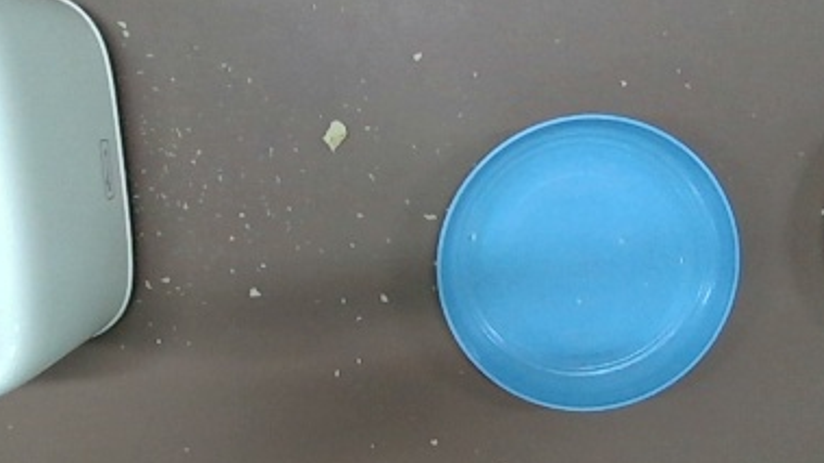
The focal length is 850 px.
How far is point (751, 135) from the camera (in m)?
0.567
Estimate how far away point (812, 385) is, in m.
0.590
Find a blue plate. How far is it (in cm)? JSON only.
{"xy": [590, 233], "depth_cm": 57.1}
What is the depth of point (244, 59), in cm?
56.3
